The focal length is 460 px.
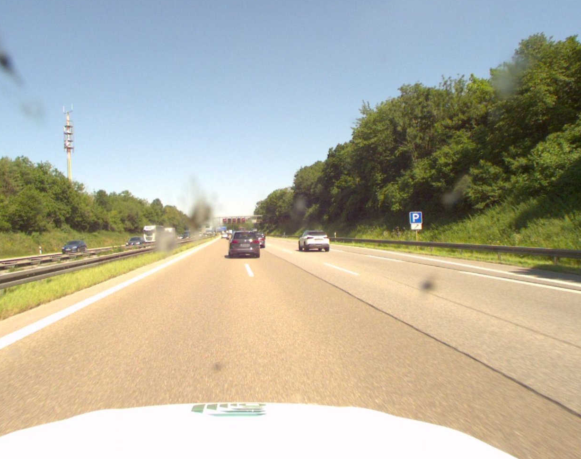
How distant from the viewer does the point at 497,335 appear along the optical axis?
7.03 m

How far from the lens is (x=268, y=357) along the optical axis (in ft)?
18.3

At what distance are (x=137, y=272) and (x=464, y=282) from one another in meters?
11.3

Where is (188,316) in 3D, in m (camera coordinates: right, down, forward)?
(-1.91, 1.56, 8.19)

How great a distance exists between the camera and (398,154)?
190 ft

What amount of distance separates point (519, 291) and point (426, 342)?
6688mm

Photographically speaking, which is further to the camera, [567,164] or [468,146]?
[468,146]

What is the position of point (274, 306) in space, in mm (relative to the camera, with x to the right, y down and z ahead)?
(-399, 1548, 9357)

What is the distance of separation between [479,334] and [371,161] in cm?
5731

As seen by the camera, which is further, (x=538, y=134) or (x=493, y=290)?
(x=538, y=134)

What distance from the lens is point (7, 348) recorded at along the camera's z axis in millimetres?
5547

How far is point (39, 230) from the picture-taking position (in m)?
68.7

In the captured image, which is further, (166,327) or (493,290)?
(493,290)

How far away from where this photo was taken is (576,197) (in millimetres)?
27830

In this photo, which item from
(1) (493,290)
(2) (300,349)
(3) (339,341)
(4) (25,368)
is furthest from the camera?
(1) (493,290)

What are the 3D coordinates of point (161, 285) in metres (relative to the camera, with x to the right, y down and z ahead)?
(-3.87, 1.62, 13.03)

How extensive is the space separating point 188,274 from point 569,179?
23.6 meters

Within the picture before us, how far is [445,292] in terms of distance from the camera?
1161cm

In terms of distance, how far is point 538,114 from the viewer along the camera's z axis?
124ft

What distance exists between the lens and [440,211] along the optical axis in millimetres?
46496

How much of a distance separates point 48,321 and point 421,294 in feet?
26.6

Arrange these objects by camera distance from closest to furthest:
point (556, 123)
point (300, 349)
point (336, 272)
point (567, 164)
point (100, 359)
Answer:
point (100, 359)
point (300, 349)
point (336, 272)
point (567, 164)
point (556, 123)

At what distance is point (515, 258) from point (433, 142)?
31180 mm
